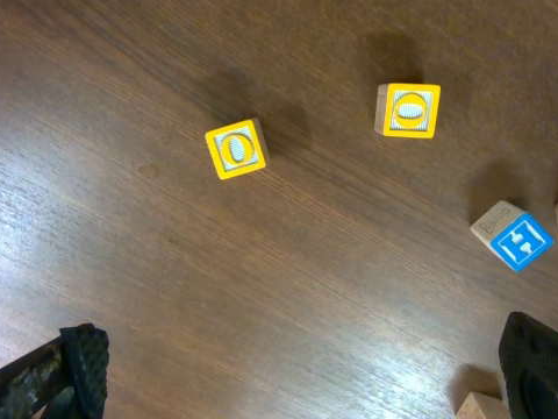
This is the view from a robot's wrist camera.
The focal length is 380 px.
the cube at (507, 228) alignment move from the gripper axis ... Right 5.4 inches / down 1.7 inches
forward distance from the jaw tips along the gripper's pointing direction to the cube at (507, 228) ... 5.5 inches
